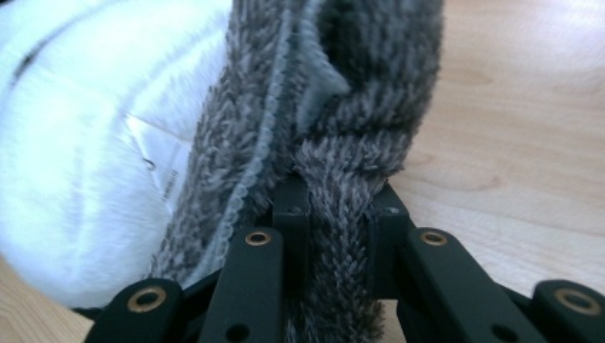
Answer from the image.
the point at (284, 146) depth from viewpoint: 8.6 cm
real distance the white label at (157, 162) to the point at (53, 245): 3.9 cm
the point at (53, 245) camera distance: 9.4 cm
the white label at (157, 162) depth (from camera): 10.1 cm
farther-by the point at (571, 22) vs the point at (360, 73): 9.7 cm
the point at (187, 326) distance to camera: 6.0 cm
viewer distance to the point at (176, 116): 10.7 cm
